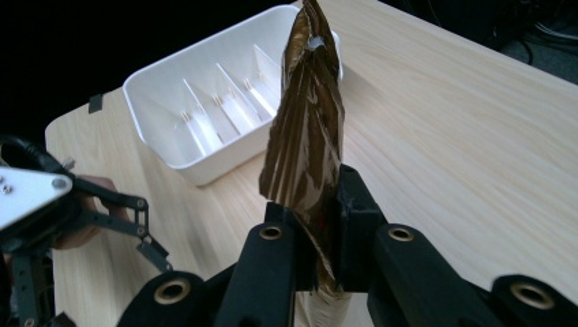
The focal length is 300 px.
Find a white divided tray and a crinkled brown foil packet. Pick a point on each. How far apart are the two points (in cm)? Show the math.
White divided tray: at (203, 97), depth ≈ 41.3 cm
Crinkled brown foil packet: at (293, 158), depth ≈ 7.0 cm
Gap in the image plane ≈ 15.0 cm
Depth gap = 41.3 - 7.0 = 34.3 cm
Total distance = √(gap in the image plane² + depth gap²) = √(15.0² + 34.3²) = 37.4 cm
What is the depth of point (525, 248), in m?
0.248
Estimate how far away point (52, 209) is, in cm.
21.2
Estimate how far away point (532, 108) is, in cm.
33.2
